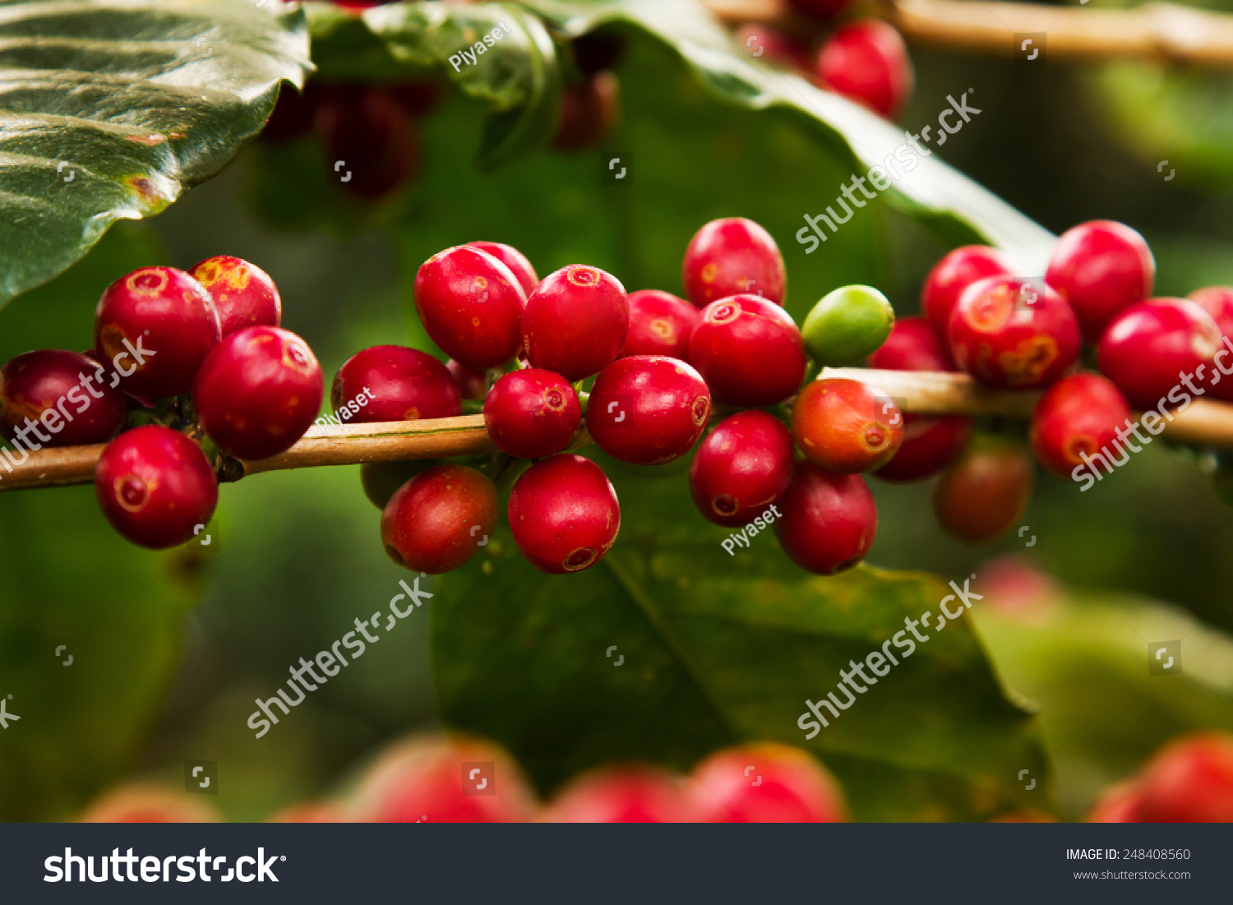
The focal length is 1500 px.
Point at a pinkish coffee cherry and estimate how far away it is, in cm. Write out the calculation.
Pixel: (1013, 333)
Edges: (951, 320), (1078, 348)
Apparent span = sqrt((1078 - 951)**2 + (348 - 320)**2) = 130 px
Physical span ~ 1.7 cm
Depth = focal length * physical span / apparent span = 1500 * 1.7 / 130 = 19.6 cm
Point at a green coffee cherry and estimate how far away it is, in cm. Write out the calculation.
Pixel: (847, 325)
Edges: (809, 352), (885, 300)
Apparent span = sqrt((885 - 809)**2 + (352 - 300)**2) = 92 px
Physical span ~ 1.1 cm
Depth = focal length * physical span / apparent span = 1500 * 1.1 / 92 = 17.9 cm
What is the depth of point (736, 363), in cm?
17.4
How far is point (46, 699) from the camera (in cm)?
26.5
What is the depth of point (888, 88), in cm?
27.7
